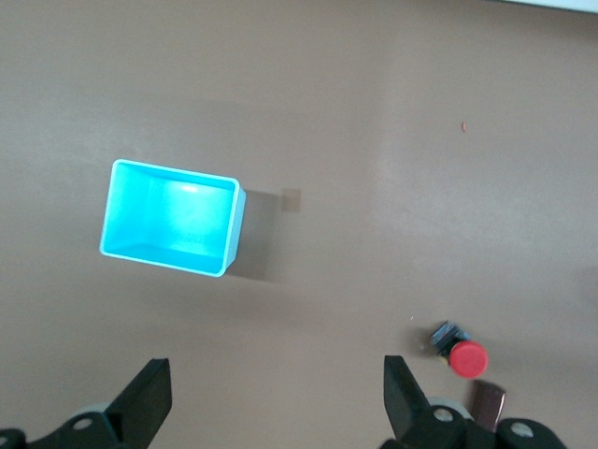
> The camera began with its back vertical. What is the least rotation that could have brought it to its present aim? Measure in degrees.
86
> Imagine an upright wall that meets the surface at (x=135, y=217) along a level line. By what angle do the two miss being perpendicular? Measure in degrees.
83
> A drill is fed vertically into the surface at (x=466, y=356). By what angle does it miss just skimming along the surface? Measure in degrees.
87
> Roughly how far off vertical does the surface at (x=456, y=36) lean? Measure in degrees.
90
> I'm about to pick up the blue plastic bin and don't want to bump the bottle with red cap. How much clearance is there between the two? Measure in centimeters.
25
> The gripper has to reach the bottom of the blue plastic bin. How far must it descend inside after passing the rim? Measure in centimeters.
7
